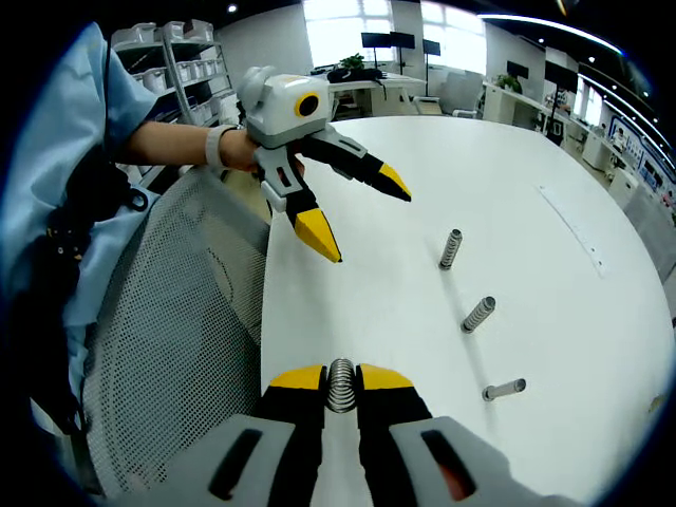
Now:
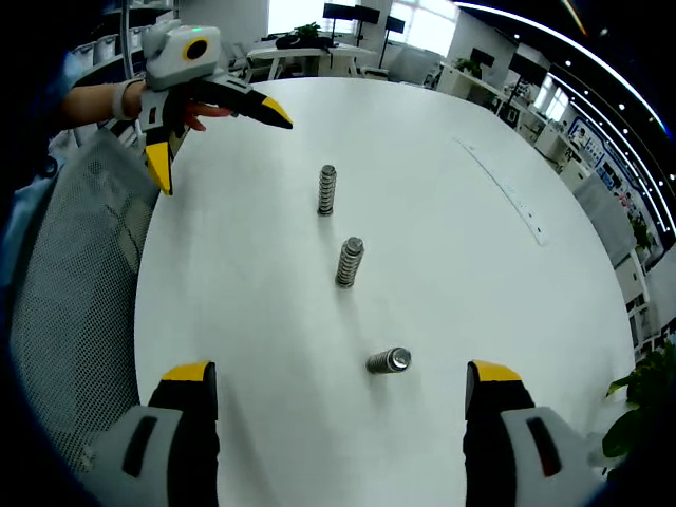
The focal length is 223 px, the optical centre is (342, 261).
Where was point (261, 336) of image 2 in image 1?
[405, 378]
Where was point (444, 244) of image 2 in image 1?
[534, 289]
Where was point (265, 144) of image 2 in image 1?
[370, 194]
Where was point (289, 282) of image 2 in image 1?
[426, 331]
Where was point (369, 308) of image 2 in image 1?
[487, 349]
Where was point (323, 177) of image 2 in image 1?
[451, 240]
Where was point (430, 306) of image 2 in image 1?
[528, 343]
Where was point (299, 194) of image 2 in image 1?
[419, 249]
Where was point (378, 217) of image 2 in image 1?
[485, 268]
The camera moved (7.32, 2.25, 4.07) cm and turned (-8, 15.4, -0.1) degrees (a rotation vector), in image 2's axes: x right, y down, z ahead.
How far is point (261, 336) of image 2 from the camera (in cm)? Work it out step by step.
Match in image 1: (405, 378)
Lens distortion: too large to triangulate
Depth ≈ 16.7 cm
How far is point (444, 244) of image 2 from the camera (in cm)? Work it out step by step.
Match in image 1: (534, 289)
Lens distortion: too large to triangulate
Depth ≈ 23.8 cm
